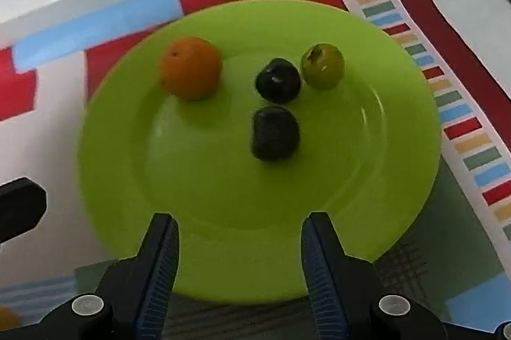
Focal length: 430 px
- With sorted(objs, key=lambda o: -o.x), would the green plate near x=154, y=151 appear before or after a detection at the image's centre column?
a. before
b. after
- b
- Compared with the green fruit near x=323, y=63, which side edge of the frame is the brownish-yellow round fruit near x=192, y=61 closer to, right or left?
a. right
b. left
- b
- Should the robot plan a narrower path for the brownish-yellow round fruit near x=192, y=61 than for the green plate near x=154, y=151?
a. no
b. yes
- b
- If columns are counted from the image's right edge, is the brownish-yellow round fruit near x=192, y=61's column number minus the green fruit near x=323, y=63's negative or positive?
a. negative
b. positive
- b
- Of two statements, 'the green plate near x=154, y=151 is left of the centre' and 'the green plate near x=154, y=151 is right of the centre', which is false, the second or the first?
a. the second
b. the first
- a
